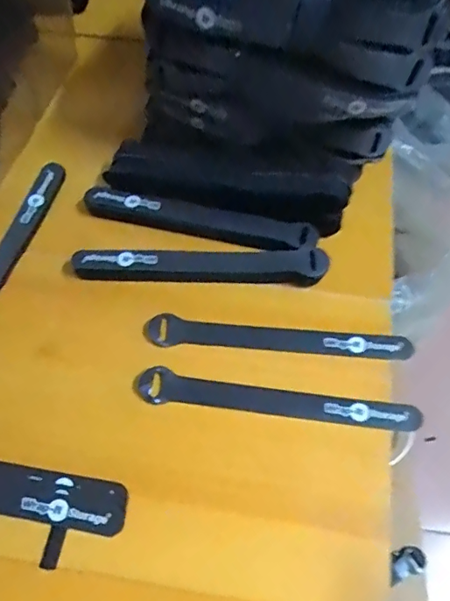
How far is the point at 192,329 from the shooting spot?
386 mm

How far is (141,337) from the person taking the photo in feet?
1.263

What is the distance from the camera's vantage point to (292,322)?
38.2cm

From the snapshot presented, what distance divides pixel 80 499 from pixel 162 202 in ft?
0.810

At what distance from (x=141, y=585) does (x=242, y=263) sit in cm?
23.8

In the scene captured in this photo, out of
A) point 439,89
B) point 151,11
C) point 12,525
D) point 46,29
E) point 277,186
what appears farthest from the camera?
point 439,89

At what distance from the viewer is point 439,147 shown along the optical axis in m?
1.172

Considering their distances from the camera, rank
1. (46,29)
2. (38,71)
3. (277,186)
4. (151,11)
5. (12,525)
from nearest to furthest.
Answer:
(12,525), (151,11), (277,186), (46,29), (38,71)

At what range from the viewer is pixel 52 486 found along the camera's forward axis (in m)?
0.326

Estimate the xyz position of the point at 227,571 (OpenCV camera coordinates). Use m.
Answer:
(0.001, 0.173, 0.308)

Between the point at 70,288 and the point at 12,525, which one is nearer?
the point at 12,525

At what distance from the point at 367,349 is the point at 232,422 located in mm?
119

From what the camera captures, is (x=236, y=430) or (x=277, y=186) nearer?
(x=236, y=430)

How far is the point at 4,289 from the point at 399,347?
1.071 feet

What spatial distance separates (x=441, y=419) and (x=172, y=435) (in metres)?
1.012

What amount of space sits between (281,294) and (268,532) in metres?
0.175

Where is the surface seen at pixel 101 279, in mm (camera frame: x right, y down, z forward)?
(-102, -17, 408)

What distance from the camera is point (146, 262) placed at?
40.6 centimetres

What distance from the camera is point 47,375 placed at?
37.4cm

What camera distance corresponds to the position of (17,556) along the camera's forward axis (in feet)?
1.008

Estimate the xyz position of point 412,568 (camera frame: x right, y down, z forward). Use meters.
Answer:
(0.232, 0.330, 0.593)

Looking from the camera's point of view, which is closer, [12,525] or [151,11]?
[12,525]

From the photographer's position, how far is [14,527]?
31.7 cm
